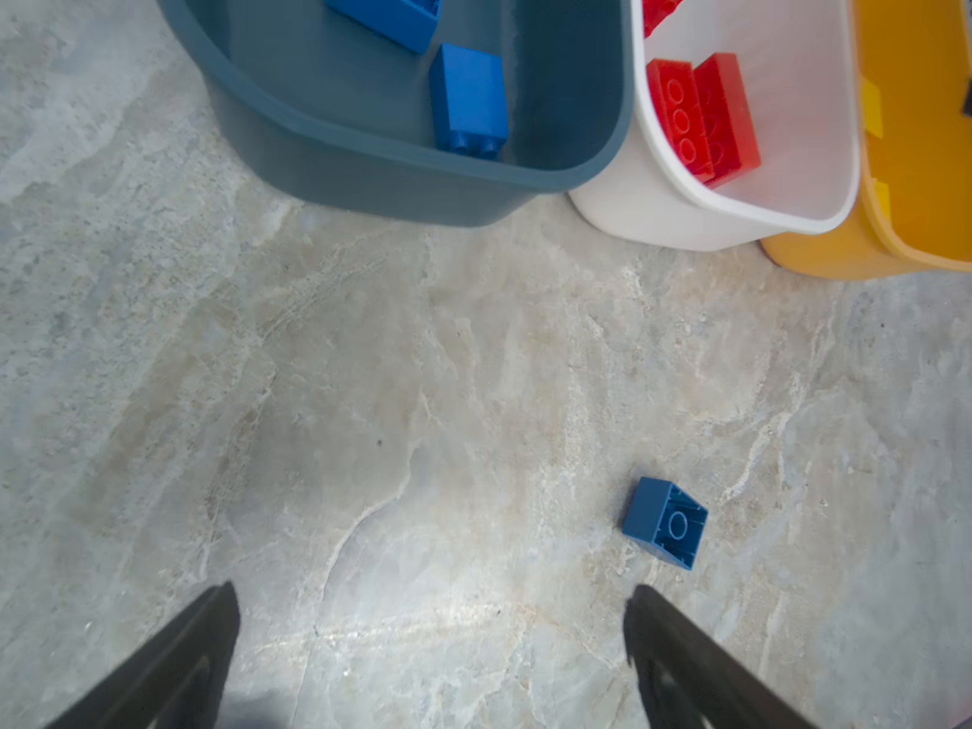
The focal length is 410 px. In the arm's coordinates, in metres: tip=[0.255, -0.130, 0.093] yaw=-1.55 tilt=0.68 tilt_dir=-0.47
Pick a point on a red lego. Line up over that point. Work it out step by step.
Red lego: pixel (728, 125)
Spot straight below the gripper: (354, 527)
Offset right in the image ≈ 0.207 m
Offset up in the image ≈ 0.200 m
Image right, in the arm's axes = (cos(yaw), sin(yaw)) = (cos(-1.55), sin(-1.55)) = (0.021, -1.000)
Image up, in the arm's axes = (-sin(yaw), cos(yaw)) = (1.000, 0.021)
Move = offset right × image right + offset up × image up = 0.207 × (0.021, -1.000) + 0.200 × (1.000, 0.021) = (0.204, -0.203) m
New position = tip + move = (0.255, -0.130) + (0.204, -0.203) = (0.459, -0.333) m
Distance to move = √(0.204² + (-0.203)²) = 0.288 m
Lined up to begin with (within 0.02 m)? 0.288 ≥ 0.02, so no
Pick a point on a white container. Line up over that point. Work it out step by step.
White container: pixel (789, 39)
Spot straight below the gripper: (354, 527)
Offset right in the image ≈ 0.249 m
Offset up in the image ≈ 0.255 m
Image right, in the arm's axes = (cos(yaw), sin(yaw)) = (cos(-1.55), sin(-1.55)) = (0.021, -1.000)
Image up, in the arm's axes = (-sin(yaw), cos(yaw)) = (1.000, 0.021)
Move = offset right × image right + offset up × image up = 0.249 × (0.021, -1.000) + 0.255 × (1.000, 0.021) = (0.260, -0.244) m
New position = tip + move = (0.255, -0.130) + (0.260, -0.244) = (0.515, -0.374) m
Distance to move = √(0.260² + (-0.244)²) = 0.357 m
Lined up to begin with (within 0.02 m)? 0.357 ≥ 0.02, so no
